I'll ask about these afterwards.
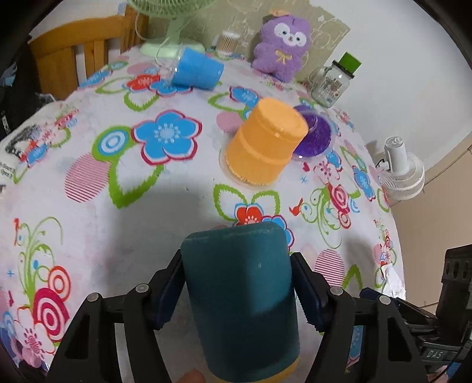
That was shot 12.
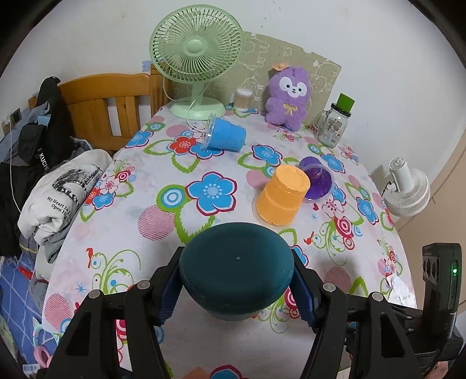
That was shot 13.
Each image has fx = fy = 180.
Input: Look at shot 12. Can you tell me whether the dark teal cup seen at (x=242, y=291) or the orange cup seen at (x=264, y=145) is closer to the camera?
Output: the dark teal cup
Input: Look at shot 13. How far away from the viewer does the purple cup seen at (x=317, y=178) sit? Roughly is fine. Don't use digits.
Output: thirty-three centimetres
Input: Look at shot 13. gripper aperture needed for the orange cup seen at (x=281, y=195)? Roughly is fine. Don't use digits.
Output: six centimetres
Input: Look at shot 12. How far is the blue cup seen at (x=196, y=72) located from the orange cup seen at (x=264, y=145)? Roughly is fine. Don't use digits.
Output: eighteen centimetres
